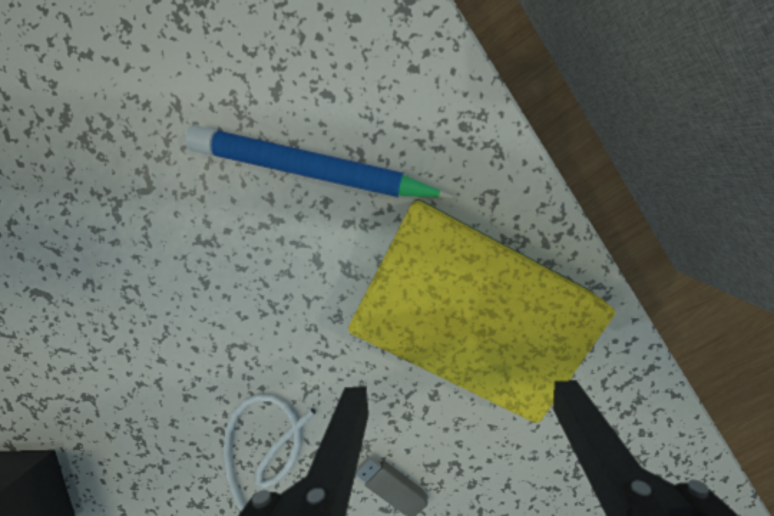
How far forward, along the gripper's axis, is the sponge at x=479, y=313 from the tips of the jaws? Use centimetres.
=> 2.7 cm
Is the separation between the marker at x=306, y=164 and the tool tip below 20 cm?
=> Yes
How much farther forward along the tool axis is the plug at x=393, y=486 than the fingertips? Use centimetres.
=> 4.6 cm
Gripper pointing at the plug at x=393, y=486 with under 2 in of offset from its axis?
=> No
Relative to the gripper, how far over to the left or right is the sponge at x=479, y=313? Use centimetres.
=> Right: 1.1 cm
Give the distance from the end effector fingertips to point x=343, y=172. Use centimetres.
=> 11.4 cm
